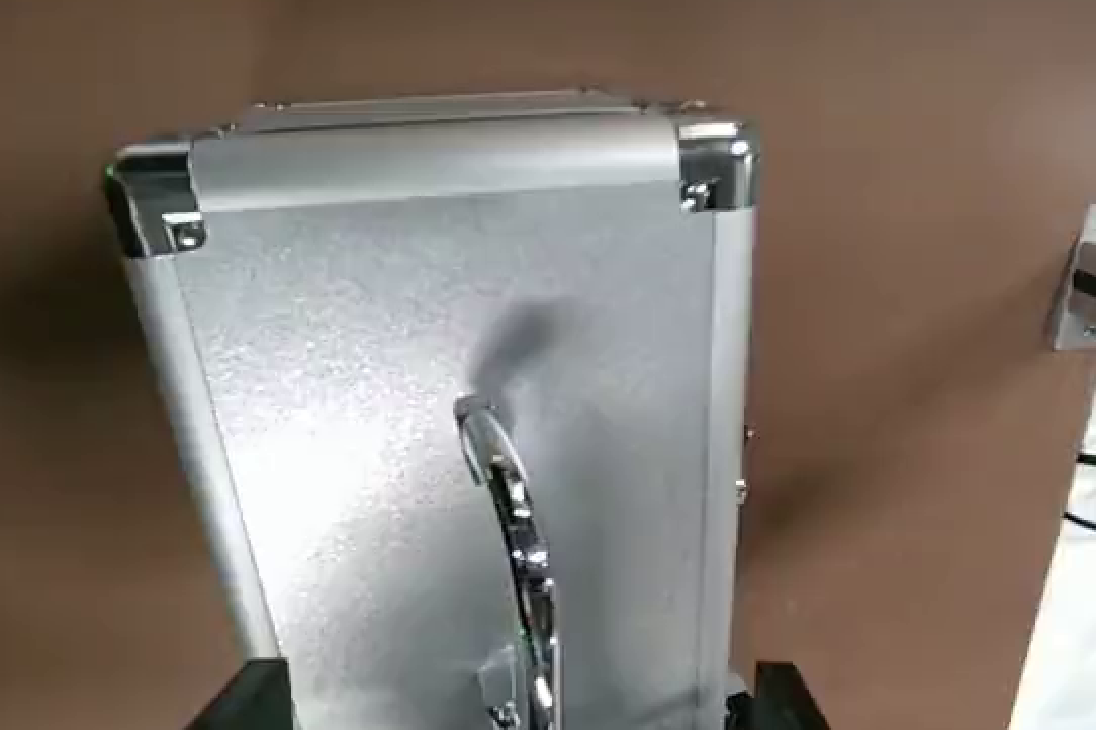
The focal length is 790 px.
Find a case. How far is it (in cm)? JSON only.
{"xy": [447, 320], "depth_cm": 19.6}
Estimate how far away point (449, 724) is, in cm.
25.0
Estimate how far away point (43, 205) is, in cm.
30.9
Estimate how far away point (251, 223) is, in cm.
17.9
